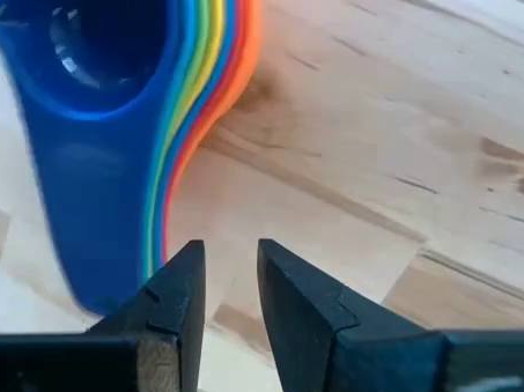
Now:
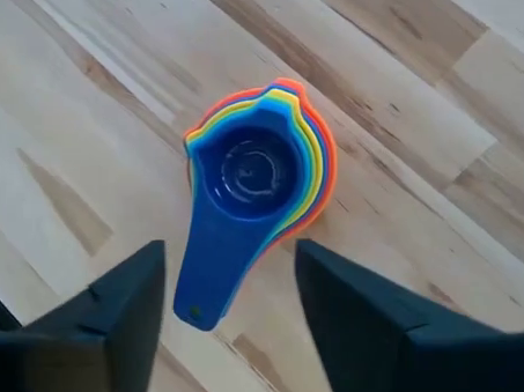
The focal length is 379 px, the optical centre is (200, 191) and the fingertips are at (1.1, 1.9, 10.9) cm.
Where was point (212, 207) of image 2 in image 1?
[47, 110]
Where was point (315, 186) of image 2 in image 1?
[213, 24]
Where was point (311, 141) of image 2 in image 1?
out of view
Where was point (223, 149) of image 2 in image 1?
[41, 1]
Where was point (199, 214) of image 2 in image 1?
[36, 131]
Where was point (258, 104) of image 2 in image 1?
out of view
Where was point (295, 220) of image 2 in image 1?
[198, 87]
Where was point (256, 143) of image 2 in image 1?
out of view
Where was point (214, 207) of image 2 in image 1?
[50, 108]
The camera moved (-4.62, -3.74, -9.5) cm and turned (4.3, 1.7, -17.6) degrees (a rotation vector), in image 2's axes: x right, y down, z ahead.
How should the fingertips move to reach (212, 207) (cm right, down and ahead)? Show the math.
Match in image 1: (47, 110)
Lens distortion: small
Corrected for the turn = (47, 110) rotated by (-4.3, -1.7, 17.6) degrees = (64, 95)
Disparity in x = 64 - 212 = -148 px
Pixels from centre = 64 - 200 = -136 px
Depth = (focal length * move right - pixels from centre * move ahead) / disparity = (379 * (-4.62) - (-136) * (-9.5)) / (-148) = (-1750.98 - 1292) / (-148) = -3042.98 / (-148) = 20.6 cm
Right of the camera = (x - centre x) * depth / focal length = (212 - 200) * 20.6 / 379 = 0.7 cm
Down from the camera = (y - centre y) * depth / focal length = (207 - 191) * 20.6 / 379 = 0.9 cm
From the fingertips = (right, down, depth) - fingertips = (0.7, 0.9, 20.6) - (1.1, 1.9, 10.9) = (-0.4, -1.0, 9.7) cm
Between the fingers? no
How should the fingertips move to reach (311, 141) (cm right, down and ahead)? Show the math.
Match in image 1: out of view, so can't triangulate
Estimated depth ≈ 19.6 cm
Right of the camera = (x - centre x) * depth / focal length = (311 - 200) * 19.6 / 379 = 5.7 cm
Down from the camera = (y - centre y) * depth / focal length = (141 - 191) * 19.6 / 379 = -2.6 cm
From the fingertips = (right, down, depth) - fingertips = (5.7, -2.6, 19.6) - (1.1, 1.9, 10.9) = (4.6, -4.5, 8.7) cm
Between the fingers? no
